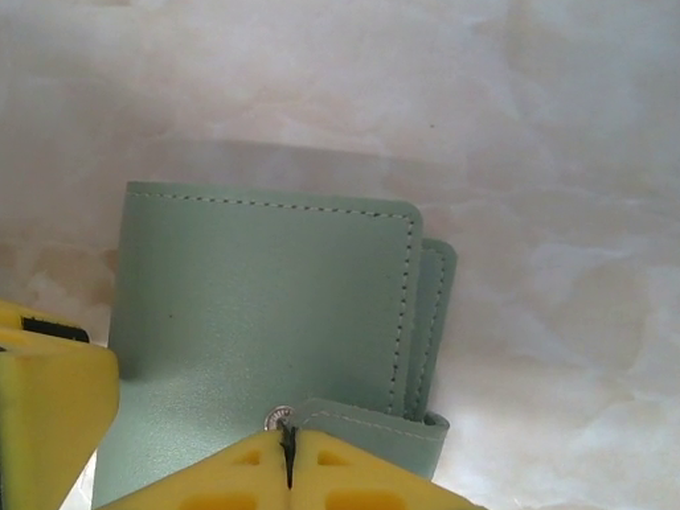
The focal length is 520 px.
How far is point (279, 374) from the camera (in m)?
0.118
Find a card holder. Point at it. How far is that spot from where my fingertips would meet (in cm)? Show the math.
Where the fingertips would meet: at (292, 459), depth ≈ 9.3 cm
Card holder: at (263, 300), depth ≈ 11.7 cm
Forward = object depth - fingertip depth = 11.7 - 9.3 = 2.4 cm
Right of the fingertips ≈ -0.6 cm
Down from the fingertips ≈ -2.7 cm
Straight-line distance = √(forward² + right² + down²) = √(2.4² + (-0.6)² + (-2.7)²) = 3.7 cm
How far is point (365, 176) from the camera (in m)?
0.130
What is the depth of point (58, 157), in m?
0.140
